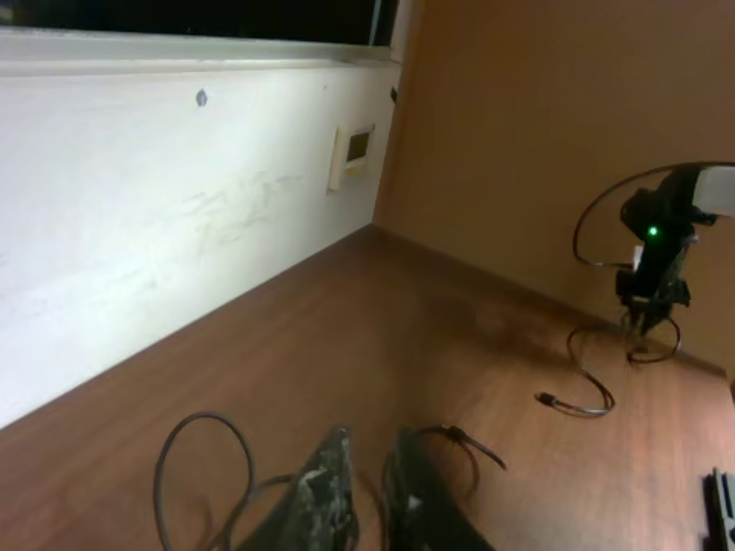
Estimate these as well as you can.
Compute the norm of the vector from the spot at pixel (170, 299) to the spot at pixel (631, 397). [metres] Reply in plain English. From the spot at pixel (170, 299) to the spot at pixel (631, 397) it is 0.739 m.
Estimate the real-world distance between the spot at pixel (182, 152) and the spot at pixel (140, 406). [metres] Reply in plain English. The straight-line distance between the spot at pixel (182, 152) and the spot at pixel (140, 406) is 0.314 m.
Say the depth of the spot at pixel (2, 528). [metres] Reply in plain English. The spot at pixel (2, 528) is at a depth of 0.453 m.
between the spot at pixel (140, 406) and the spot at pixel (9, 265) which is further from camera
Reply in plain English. Of the spot at pixel (140, 406) and the spot at pixel (9, 265), the more distant from the viewpoint is the spot at pixel (140, 406).
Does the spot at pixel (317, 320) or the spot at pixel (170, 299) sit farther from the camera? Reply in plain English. Given the spot at pixel (317, 320) and the spot at pixel (170, 299), the farther one from the lens is the spot at pixel (317, 320).
